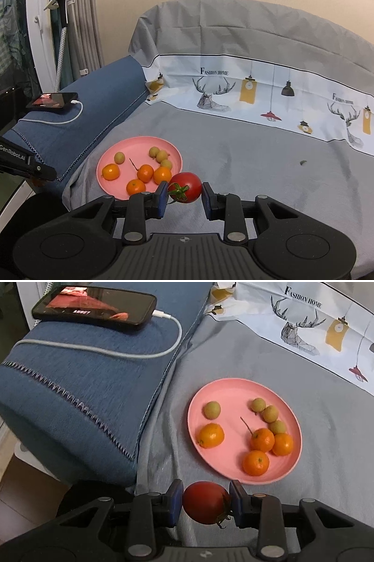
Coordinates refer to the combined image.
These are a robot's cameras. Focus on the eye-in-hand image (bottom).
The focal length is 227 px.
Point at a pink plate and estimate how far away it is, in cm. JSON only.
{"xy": [229, 391], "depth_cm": 40.3}
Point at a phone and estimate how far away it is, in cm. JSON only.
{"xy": [95, 305], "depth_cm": 22.1}
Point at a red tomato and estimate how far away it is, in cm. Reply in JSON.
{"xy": [205, 502], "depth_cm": 13.1}
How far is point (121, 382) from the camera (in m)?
0.225
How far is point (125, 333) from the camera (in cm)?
23.5
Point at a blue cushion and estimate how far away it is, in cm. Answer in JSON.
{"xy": [98, 379], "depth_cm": 20.2}
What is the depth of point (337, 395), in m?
0.498
